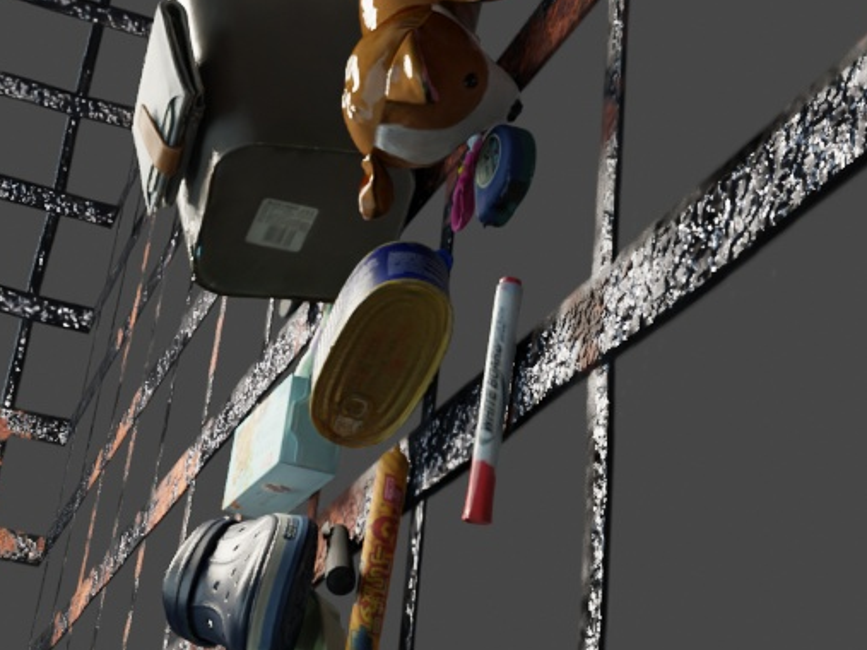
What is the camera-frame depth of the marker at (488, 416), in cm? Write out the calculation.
Opposite edges: (512, 276), (476, 524)
Real span parallel to the image plane ≈ 14.4 cm
Span in the image = √((512 - 476)² + (524 - 276)²) = 251 px
Focal length ≈ 1570 px
Distance = focal length · real span / span in the image = 1570 · 14.4 / 251 = 90.1 cm
